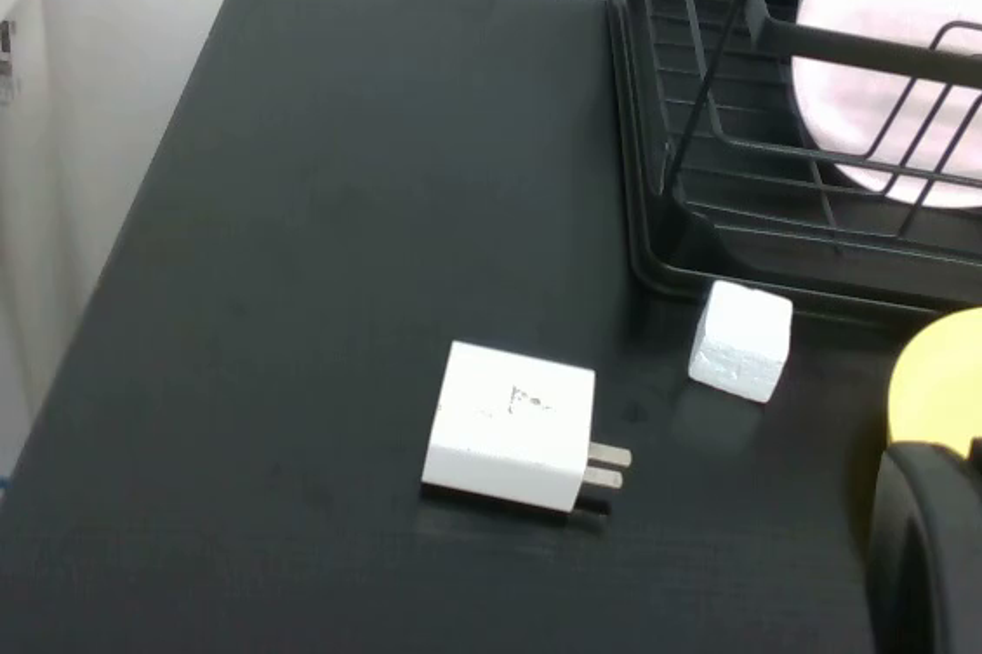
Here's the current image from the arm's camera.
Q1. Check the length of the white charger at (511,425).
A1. About 0.070 meters

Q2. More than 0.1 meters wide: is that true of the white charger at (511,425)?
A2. No

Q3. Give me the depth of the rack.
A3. About 0.523 meters

